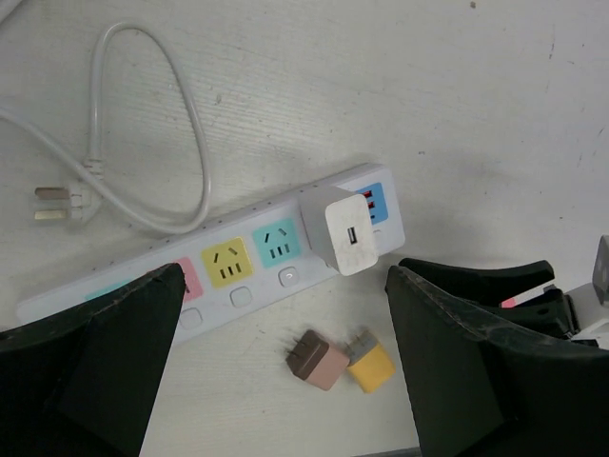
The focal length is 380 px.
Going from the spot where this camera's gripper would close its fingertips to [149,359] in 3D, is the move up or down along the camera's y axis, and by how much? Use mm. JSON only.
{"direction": "down", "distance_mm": 24}

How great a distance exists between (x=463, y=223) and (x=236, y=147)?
253 millimetres

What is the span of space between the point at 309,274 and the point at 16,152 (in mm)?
231

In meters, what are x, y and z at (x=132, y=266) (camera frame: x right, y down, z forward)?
(-0.119, 0.024, 0.268)

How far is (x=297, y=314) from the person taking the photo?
355mm

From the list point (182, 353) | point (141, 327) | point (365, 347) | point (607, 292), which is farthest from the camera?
point (365, 347)

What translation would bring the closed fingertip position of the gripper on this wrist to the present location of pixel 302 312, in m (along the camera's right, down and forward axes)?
(0.010, 0.060, 0.207)

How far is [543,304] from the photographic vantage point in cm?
26.0

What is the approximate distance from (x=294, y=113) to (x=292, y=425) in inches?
12.03

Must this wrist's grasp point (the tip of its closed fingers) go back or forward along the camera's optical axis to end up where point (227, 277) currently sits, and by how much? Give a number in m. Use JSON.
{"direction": "forward", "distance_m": 0.143}

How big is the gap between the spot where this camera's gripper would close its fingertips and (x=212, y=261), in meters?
0.15

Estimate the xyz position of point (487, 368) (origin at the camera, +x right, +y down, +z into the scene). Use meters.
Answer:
(0.036, 0.026, 0.070)

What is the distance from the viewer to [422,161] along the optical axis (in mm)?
362

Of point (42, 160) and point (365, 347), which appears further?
point (365, 347)

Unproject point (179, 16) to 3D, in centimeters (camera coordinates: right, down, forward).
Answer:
(-8.5, -15.6, 26.7)

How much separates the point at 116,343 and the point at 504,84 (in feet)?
1.37

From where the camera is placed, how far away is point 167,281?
0.438 feet

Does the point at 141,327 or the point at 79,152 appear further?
the point at 79,152

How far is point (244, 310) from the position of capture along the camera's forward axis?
30.3 centimetres

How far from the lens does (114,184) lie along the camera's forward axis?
279 millimetres

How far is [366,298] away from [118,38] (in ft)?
1.00

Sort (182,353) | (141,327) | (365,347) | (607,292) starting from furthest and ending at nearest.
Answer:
1. (365,347)
2. (182,353)
3. (607,292)
4. (141,327)

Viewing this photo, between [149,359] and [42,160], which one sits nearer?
[149,359]

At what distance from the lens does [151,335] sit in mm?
119

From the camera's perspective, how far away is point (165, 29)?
0.873 ft

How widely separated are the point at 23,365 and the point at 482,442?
0.292ft

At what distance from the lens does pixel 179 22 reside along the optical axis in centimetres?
26.8
